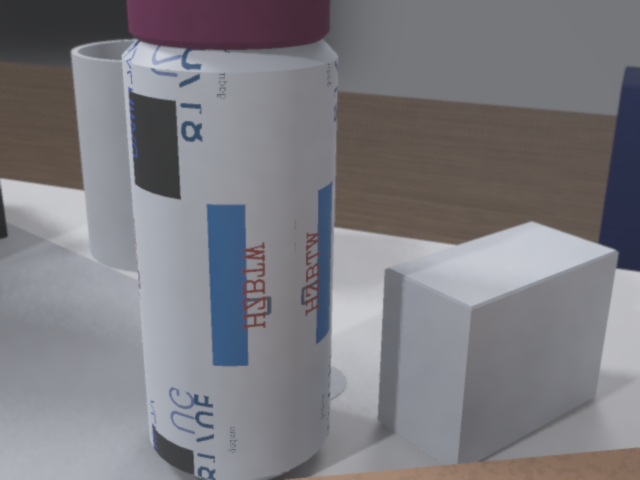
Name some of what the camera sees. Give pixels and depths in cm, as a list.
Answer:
- jar (234, 228): 22.0 cm

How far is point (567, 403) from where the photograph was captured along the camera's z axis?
296 mm

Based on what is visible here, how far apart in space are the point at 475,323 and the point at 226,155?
92 millimetres

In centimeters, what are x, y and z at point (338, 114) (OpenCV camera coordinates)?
(9.9, -67.1, 435.1)

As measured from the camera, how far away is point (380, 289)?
0.397 meters

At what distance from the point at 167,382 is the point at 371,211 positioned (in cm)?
266.1

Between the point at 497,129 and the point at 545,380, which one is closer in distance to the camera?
the point at 545,380

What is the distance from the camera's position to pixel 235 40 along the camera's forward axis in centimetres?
20.4

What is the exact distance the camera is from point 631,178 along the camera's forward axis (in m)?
1.576

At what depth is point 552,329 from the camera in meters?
0.274

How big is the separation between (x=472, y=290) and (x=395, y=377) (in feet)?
0.148

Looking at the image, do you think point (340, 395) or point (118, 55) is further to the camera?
point (118, 55)

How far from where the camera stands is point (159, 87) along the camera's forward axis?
21.0cm

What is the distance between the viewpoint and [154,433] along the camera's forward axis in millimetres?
260

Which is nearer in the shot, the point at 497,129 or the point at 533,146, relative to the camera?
the point at 533,146

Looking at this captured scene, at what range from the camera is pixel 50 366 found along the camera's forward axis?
323 mm

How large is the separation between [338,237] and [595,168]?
10.557 ft

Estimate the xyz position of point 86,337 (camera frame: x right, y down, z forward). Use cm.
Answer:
(-9.9, 4.1, 34.6)
